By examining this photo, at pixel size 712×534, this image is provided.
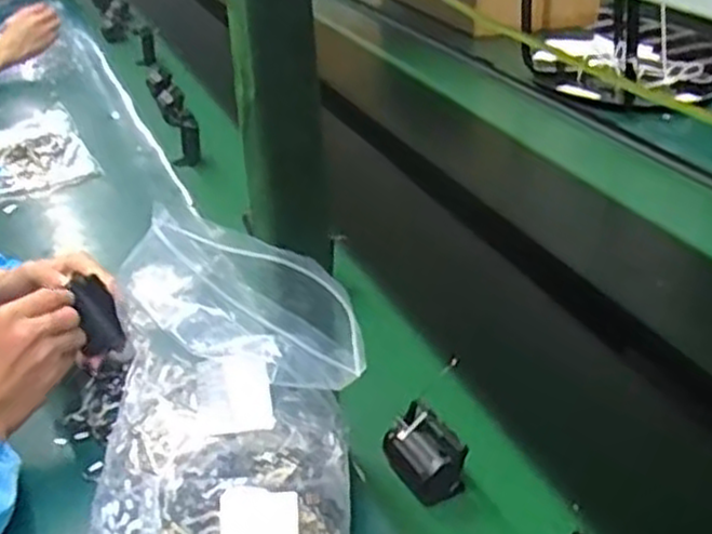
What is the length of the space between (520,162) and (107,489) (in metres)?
1.179

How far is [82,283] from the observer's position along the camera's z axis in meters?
0.732

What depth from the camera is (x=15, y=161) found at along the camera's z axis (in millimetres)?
1171

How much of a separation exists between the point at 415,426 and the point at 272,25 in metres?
0.325

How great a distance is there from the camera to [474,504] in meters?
0.623

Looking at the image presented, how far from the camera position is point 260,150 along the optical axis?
513mm

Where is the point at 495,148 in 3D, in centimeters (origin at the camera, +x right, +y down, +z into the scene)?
(28.5, -24.2, 167.8)

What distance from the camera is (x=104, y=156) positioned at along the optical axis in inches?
47.26

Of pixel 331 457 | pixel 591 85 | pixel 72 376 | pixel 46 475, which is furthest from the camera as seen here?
pixel 591 85

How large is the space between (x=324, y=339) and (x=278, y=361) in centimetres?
3.5

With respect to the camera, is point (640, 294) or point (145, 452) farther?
point (640, 294)

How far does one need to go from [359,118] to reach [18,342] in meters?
0.648

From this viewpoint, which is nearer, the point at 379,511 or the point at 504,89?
the point at 379,511

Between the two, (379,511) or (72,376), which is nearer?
(379,511)

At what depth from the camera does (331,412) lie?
23.63 inches

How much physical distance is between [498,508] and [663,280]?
2.090 feet

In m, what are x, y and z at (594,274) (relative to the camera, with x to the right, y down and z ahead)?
(0.356, 0.010, 1.221)

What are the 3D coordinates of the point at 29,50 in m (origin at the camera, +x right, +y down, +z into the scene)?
(-0.596, -0.395, 1.504)

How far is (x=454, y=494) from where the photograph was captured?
2.042ft

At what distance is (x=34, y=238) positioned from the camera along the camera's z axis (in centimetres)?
111.5

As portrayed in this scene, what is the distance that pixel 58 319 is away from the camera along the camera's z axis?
661 mm

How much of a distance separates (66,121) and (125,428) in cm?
83.3

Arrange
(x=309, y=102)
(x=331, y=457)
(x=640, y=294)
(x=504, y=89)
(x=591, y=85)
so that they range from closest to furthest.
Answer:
(x=309, y=102)
(x=331, y=457)
(x=640, y=294)
(x=591, y=85)
(x=504, y=89)
